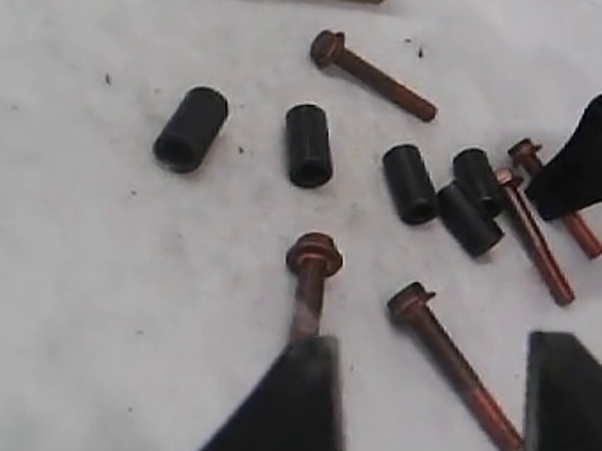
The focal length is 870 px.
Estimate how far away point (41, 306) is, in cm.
24.9
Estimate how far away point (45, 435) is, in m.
0.226
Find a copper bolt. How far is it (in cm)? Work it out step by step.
Position in the image: (327, 50)
Opposite edges: (317, 39), (417, 118)
Size in pixels = sqrt((417 - 317)^2 + (118 - 39)^2) = 127 px
Physical size ≈ 6.5 cm
Depth = focal length * physical size / size in pixels = 870 * 6.5 / 127 = 44.5 cm
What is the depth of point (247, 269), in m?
0.305
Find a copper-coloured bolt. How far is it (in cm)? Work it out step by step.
Position in the image: (530, 229)
Opposite edges: (500, 169), (565, 305)
Size in pixels = sqrt((565 - 500)^2 + (305 - 169)^2) = 151 px
Physical size ≈ 7.2 cm
Depth = focal length * physical size / size in pixels = 870 * 7.2 / 151 = 41.5 cm
